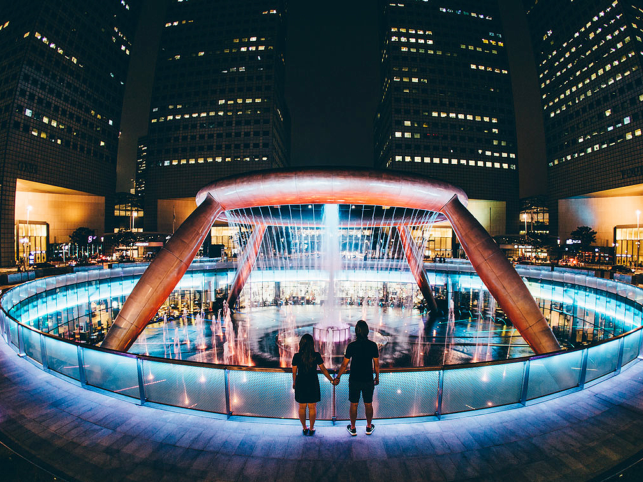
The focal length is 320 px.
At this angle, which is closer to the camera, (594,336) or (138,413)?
(138,413)

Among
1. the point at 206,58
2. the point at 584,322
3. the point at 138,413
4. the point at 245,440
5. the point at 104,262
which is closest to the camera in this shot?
the point at 245,440

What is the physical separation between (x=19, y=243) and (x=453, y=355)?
7058 cm

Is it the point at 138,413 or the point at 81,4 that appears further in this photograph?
the point at 81,4

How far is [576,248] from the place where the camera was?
6025cm

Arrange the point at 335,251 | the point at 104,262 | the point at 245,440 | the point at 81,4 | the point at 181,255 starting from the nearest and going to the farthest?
the point at 245,440, the point at 181,255, the point at 335,251, the point at 104,262, the point at 81,4

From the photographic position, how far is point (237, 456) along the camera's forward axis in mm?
4465

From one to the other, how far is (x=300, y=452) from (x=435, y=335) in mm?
11785

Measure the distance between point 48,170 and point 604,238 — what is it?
336 feet

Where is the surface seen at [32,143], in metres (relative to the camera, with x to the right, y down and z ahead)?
(-45.29, -15.26, 51.48)

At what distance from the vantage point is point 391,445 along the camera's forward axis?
4.65 metres

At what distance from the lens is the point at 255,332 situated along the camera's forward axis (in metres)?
15.1

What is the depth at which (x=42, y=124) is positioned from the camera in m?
53.4

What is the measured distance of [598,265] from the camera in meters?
44.8

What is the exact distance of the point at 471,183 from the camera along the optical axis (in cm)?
7430

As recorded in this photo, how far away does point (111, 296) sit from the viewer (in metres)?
25.4

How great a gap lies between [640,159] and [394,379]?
67209 millimetres

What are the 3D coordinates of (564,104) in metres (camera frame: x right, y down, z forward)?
(50.90, -28.43, 64.65)

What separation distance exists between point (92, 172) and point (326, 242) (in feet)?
220

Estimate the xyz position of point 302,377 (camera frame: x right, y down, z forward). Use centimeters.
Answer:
(-27, 203, 474)

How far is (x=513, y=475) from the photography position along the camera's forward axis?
13.0 feet

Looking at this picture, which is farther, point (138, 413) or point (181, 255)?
point (181, 255)

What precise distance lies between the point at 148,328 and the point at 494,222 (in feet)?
255
